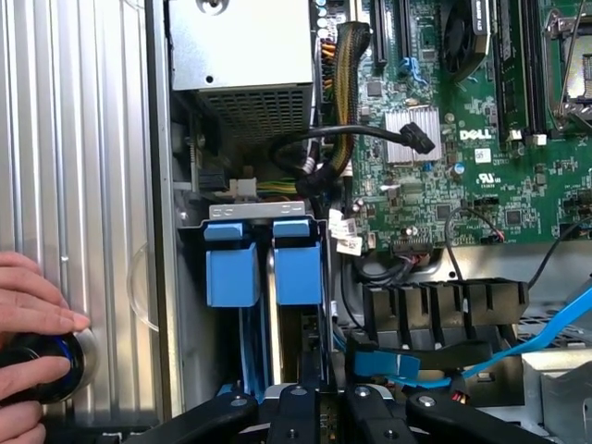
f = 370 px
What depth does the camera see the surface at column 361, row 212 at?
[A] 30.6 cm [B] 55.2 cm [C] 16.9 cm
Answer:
[A]
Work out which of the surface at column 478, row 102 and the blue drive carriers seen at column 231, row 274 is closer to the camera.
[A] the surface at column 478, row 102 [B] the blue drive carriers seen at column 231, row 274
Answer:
[B]
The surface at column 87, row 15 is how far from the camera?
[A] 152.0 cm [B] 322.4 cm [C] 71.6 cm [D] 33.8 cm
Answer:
[D]
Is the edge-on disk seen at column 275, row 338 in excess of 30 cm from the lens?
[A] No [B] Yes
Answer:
[A]
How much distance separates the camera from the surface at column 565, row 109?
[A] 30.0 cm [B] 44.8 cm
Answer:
[A]
